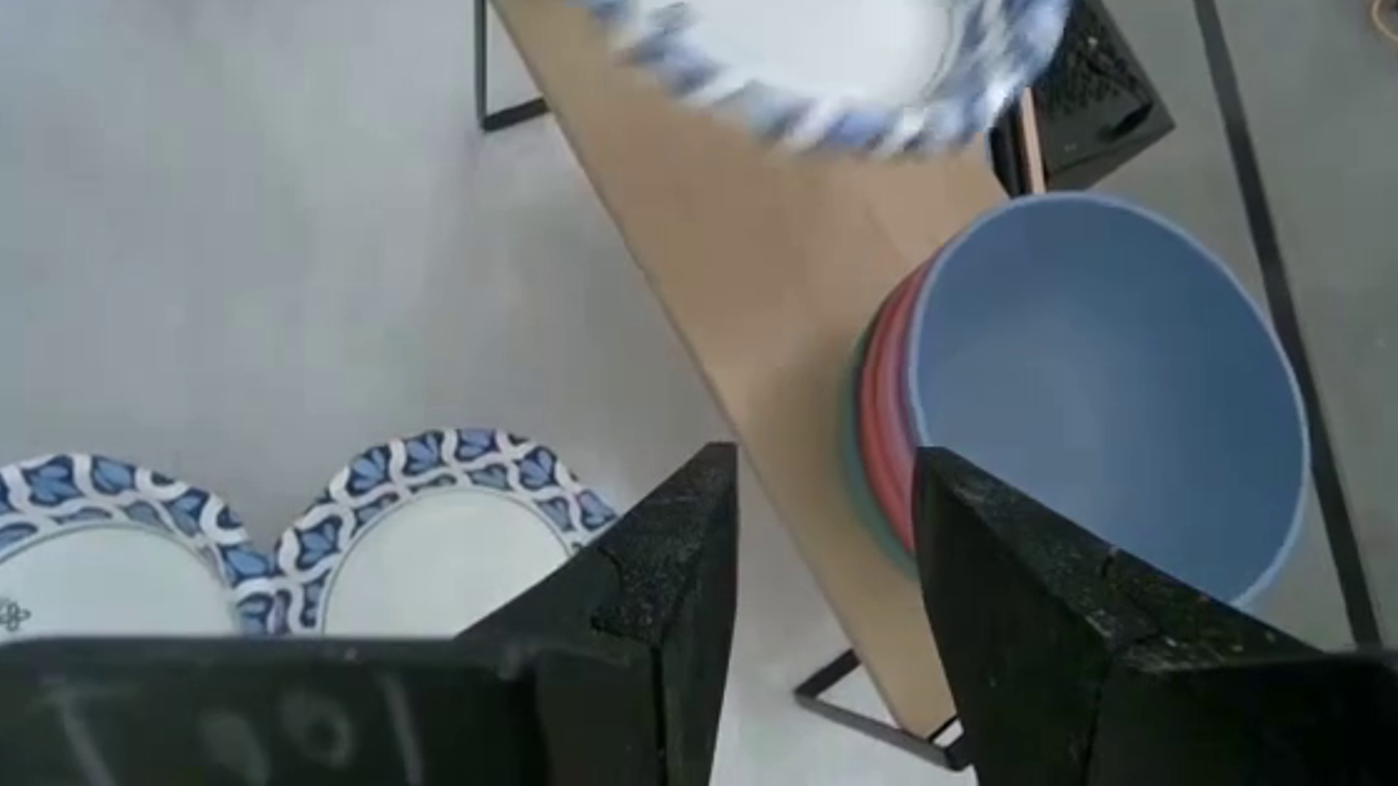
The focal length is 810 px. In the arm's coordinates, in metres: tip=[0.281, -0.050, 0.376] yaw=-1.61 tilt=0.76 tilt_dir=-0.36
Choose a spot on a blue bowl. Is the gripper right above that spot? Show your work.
Blue bowl: pixel (1097, 363)
Going straight down, the gripper lands at: (584, 596)
Gap right in the picture ≈ 0.172 m
Gap up in the picture ≈ 0.081 m
Picture right, in the arm's axes = (cos(yaw), sin(yaw)) = (cos(-1.61), sin(-1.61)) = (-0.039, -0.999)
Picture up, in the arm's axes = (-sin(yaw), cos(yaw)) = (0.999, -0.039)
Move = gap right * picture right + gap up * picture up = 0.172 * (-0.039, -0.999) + 0.081 * (0.999, -0.039) = (0.074, -0.175) m
Target = tip + move = (0.281, -0.050) + (0.074, -0.175) = (0.355, -0.225) m
Distance to move = sqrt(0.074^2 + (-0.175)^2) = 0.190 m
Lined up (within 0.02 m)? 0.190 >= 0.02, so no
